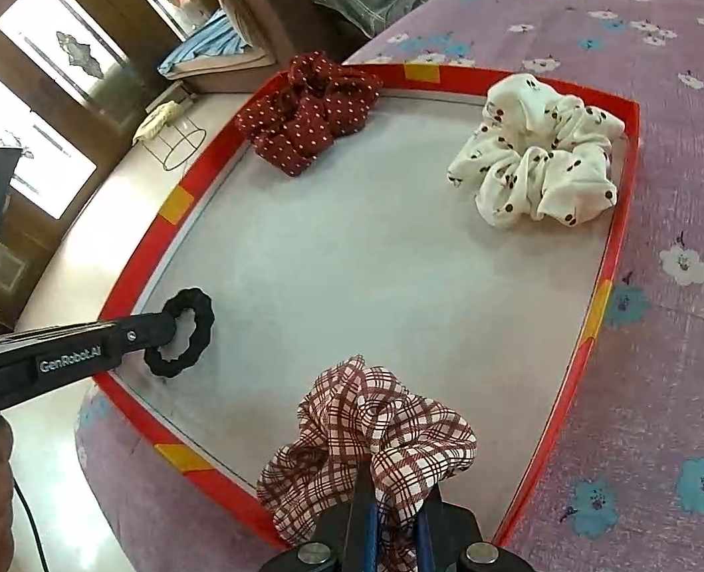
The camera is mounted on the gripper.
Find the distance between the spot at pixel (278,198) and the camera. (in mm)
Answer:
253 millimetres
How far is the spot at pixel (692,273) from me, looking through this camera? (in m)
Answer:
0.141 metres
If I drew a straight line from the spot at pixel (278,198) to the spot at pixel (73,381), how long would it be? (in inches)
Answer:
6.5 inches
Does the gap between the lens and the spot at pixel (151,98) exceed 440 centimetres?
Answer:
no
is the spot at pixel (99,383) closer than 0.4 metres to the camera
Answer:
yes
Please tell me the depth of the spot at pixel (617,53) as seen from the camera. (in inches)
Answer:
9.2 inches
